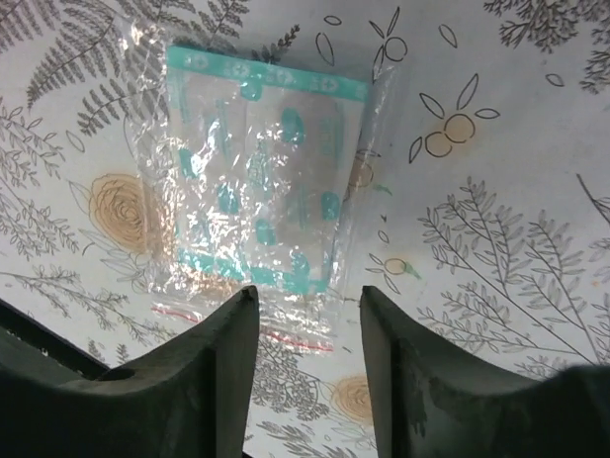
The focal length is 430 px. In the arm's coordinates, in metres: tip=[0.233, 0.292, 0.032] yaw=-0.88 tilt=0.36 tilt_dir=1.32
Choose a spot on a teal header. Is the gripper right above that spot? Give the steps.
Teal header: pixel (256, 74)
Going straight down, the gripper lands at: (324, 250)
Gap right in the picture ≈ -0.022 m
Gap up in the picture ≈ 0.068 m
Picture right, in the arm's axes = (cos(yaw), sin(yaw)) = (cos(-0.88), sin(-0.88)) = (0.637, -0.771)
Picture up, in the arm's axes = (-sin(yaw), cos(yaw)) = (0.771, 0.637)
Move = gap right * picture right + gap up * picture up = -0.022 * (0.637, -0.771) + 0.068 * (0.771, 0.637) = (0.038, 0.060) m
New position = tip + move = (0.233, 0.292) + (0.038, 0.060) = (0.271, 0.352) m
Distance to move = sqrt(0.038^2 + 0.060^2) = 0.071 m
Lined up (within 0.02 m)? 0.071 >= 0.02, so no
